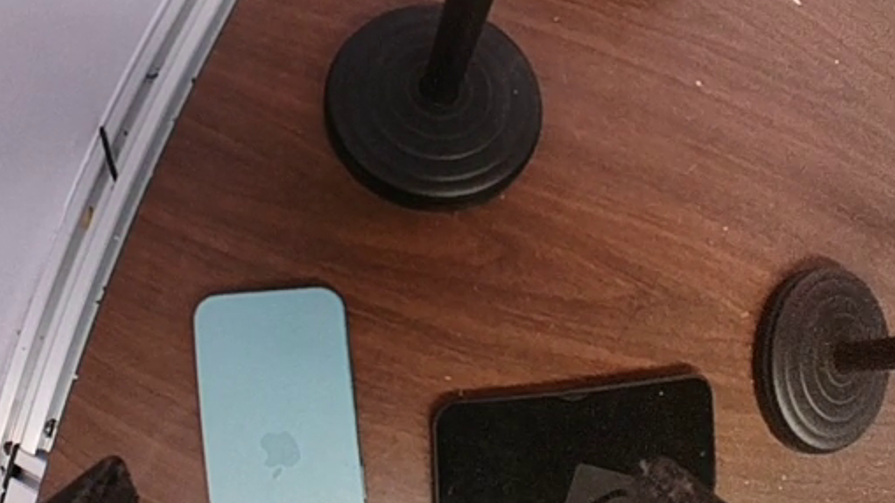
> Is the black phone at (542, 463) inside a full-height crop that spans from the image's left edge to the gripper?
no
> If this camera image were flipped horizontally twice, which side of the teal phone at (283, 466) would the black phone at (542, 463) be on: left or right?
right
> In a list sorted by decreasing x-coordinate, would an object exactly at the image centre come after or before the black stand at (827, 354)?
after
